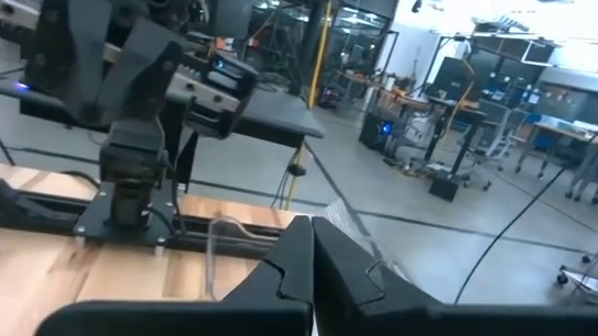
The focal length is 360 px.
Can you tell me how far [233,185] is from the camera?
2852 millimetres

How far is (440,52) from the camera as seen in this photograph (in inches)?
210.58

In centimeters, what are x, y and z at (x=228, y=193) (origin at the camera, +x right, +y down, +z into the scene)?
(-53.8, 19.7, 268.9)

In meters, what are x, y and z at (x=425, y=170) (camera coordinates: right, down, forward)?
(1.614, 0.037, 4.645)

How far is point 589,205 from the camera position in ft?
18.114

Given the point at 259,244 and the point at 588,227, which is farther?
the point at 588,227

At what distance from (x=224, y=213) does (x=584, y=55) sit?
618.4cm

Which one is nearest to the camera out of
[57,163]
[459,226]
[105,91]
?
[105,91]

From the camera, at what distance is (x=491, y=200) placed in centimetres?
459.4

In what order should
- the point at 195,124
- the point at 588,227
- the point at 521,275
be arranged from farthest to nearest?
1. the point at 588,227
2. the point at 521,275
3. the point at 195,124

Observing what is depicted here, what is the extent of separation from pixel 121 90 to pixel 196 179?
267.2cm

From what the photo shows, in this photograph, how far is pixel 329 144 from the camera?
5005 mm

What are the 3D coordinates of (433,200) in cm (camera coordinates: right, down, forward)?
(147.7, 35.7, 397.4)

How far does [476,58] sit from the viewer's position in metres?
5.331

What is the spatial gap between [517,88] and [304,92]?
5253 mm

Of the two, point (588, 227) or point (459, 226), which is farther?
point (588, 227)

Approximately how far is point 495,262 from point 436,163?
2.177m

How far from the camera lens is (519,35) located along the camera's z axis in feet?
16.916

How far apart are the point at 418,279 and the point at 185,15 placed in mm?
2472

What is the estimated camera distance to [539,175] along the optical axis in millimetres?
5538

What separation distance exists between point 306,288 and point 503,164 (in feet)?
21.007

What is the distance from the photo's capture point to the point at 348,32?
5.573 m

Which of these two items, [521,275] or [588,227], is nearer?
[521,275]
